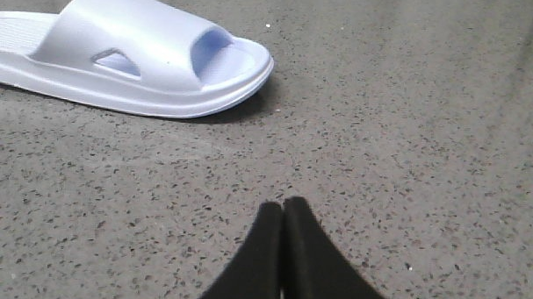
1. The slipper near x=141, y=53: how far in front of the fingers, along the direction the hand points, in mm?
158 millimetres
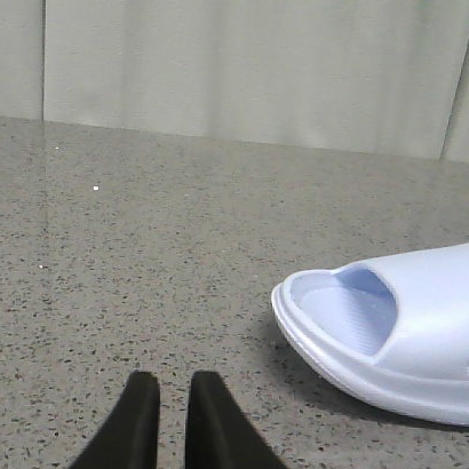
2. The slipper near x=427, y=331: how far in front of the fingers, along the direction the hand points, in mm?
101 millimetres
